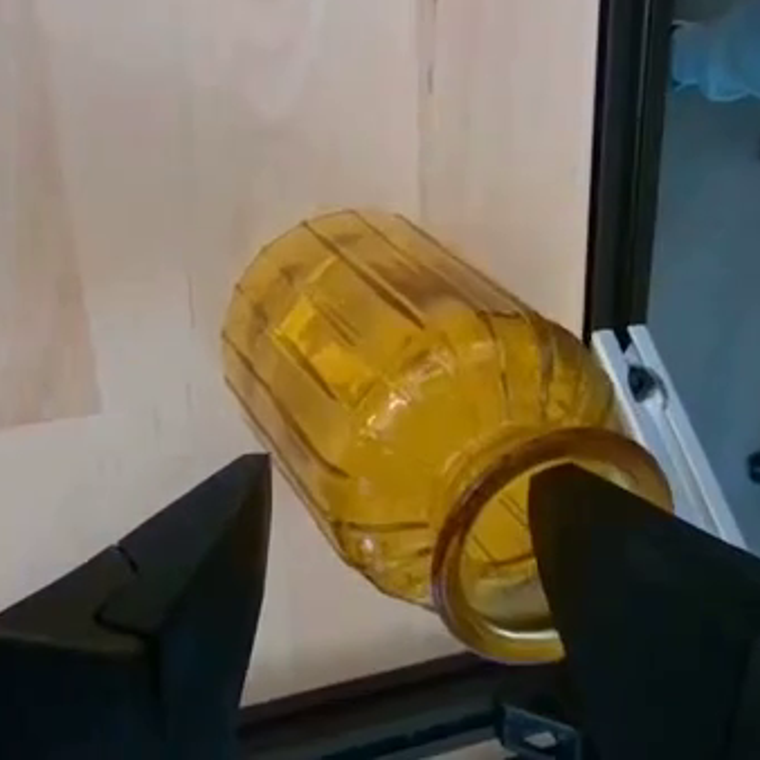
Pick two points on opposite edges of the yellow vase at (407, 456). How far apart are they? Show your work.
Physical size: about 5.0 cm
Edge pixels: (337, 552), (521, 304)
Size in pixels = sqrt((521 - 337)^2 + (552 - 304)^2) = 309 px
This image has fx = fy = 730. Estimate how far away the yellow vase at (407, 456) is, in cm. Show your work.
Distance from the camera = focal length * physical size / size in pixels = 730 * 5.0 / 309 = 11.8 cm
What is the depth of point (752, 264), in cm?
125.9
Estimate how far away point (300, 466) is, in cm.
12.8
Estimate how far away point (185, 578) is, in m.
0.067
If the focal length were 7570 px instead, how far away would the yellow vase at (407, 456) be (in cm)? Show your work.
Distance from the camera = focal length * physical size / size in pixels = 7570 * 5.0 / 309 = 122.5 cm
